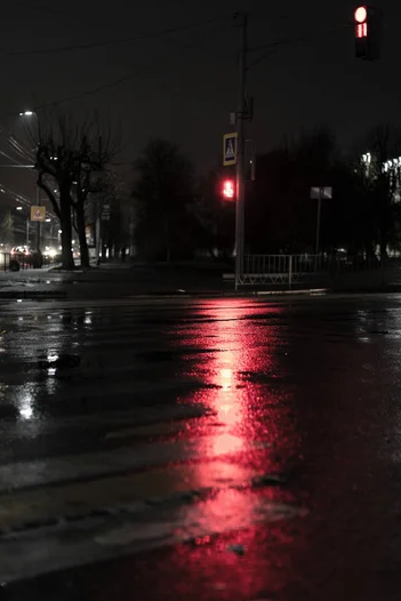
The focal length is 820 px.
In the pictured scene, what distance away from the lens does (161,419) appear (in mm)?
7335

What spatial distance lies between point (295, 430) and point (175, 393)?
2.00 metres

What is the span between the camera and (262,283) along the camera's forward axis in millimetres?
33408

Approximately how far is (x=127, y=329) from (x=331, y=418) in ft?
28.6

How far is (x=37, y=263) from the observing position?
64.1m

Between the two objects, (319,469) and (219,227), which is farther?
(219,227)

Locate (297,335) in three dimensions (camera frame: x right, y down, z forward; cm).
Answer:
(173, 62, 1449)

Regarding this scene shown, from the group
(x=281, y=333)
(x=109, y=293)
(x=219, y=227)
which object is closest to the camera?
(x=281, y=333)

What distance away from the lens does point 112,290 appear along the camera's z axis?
30.9 meters

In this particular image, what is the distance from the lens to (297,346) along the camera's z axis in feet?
41.8

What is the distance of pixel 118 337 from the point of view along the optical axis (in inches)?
556

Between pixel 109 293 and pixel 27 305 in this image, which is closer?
pixel 27 305

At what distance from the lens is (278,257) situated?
34.0 metres

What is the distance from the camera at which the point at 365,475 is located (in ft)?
18.4

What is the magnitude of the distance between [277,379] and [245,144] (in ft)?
75.4

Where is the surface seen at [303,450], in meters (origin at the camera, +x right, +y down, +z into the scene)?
(0.79, 1.16, 6.25)

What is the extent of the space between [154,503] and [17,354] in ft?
23.7

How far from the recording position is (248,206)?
182ft

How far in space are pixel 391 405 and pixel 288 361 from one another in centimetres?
309

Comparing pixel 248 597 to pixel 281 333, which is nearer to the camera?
pixel 248 597

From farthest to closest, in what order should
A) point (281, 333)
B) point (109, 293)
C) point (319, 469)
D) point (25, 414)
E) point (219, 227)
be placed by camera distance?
point (219, 227) → point (109, 293) → point (281, 333) → point (25, 414) → point (319, 469)

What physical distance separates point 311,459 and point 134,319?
1256 cm

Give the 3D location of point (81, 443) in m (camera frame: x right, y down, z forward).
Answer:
(-0.95, 1.14, 6.48)
